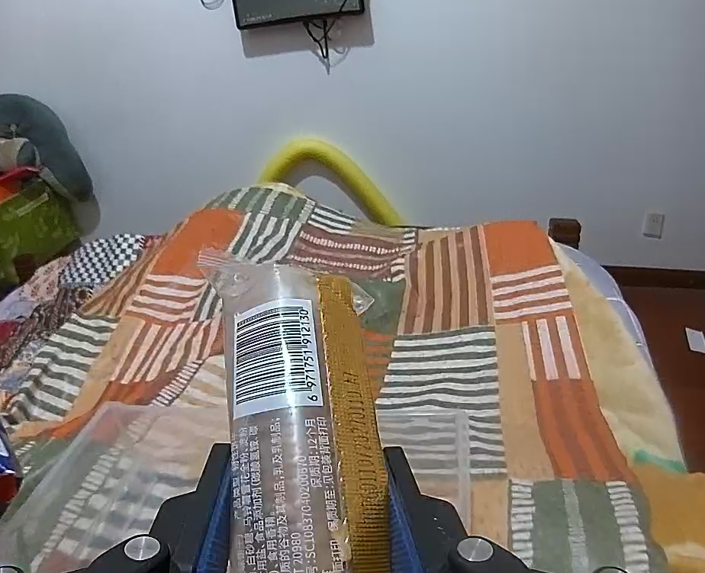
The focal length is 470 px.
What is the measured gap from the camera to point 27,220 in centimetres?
140.6

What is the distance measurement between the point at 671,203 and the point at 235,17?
1650mm

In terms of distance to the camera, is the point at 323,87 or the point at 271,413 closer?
the point at 271,413

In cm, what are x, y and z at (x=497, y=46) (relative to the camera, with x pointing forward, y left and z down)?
(132.3, -47.3, -77.4)

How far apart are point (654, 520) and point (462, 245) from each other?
0.526 metres

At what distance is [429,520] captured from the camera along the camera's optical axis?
0.282 ft

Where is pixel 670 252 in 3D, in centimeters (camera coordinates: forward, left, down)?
(157.7, -127.7, -17.7)

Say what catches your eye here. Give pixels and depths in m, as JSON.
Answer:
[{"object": "patchwork blanket", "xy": [470, 298], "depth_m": 0.612}, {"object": "bin", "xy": [133, 474], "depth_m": 0.346}, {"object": "gold strip", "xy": [366, 489], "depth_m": 0.099}]

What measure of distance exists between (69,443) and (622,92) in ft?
5.703

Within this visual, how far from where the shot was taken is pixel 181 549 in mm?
70

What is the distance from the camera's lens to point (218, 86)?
1462 millimetres

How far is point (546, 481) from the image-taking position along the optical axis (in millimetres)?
277

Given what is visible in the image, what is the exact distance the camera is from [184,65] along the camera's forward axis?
1426mm

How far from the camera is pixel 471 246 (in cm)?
70.1

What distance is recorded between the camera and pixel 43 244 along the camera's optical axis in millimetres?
1486

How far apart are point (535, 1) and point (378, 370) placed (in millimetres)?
1359

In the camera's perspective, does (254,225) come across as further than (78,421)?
Yes

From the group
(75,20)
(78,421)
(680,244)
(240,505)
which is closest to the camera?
(240,505)
